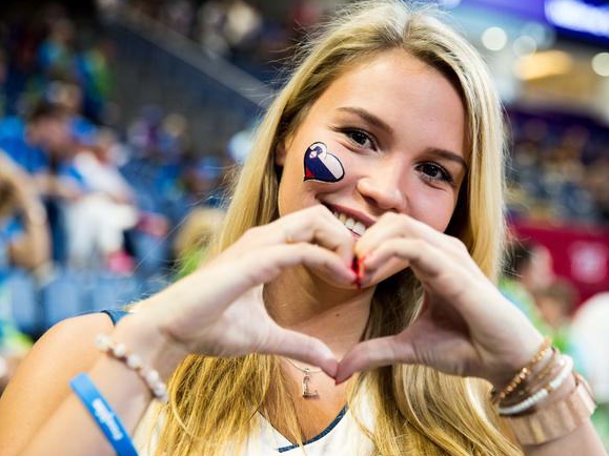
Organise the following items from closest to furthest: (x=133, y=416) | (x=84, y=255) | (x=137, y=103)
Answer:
1. (x=133, y=416)
2. (x=84, y=255)
3. (x=137, y=103)

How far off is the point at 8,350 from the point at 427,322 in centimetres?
242

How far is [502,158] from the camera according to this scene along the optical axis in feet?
4.39

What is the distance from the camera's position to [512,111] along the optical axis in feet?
47.5

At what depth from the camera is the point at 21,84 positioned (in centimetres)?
824

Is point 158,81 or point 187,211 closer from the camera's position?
point 187,211

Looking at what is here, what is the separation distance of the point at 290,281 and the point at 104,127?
7.18 m

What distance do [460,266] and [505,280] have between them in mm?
3070

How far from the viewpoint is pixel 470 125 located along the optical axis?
123 centimetres

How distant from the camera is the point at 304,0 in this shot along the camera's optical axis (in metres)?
14.2

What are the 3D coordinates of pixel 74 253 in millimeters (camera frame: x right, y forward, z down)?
(-1498, 5046, 168)

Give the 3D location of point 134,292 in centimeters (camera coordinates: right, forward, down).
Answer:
(-84, 380, 32)

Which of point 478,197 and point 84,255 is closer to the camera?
point 478,197

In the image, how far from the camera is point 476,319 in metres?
0.96

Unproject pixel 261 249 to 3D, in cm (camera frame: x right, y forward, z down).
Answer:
(-5, 92, 3)

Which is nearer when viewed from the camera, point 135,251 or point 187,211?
point 135,251

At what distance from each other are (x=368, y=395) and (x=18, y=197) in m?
3.25

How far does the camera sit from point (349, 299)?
4.25 feet

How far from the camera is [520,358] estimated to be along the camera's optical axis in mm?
987

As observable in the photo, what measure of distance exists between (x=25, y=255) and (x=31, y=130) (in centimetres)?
133

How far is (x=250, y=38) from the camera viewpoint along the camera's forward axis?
1233cm

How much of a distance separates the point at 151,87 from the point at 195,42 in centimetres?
157

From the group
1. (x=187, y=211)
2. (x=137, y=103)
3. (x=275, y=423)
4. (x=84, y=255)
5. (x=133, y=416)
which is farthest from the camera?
(x=137, y=103)
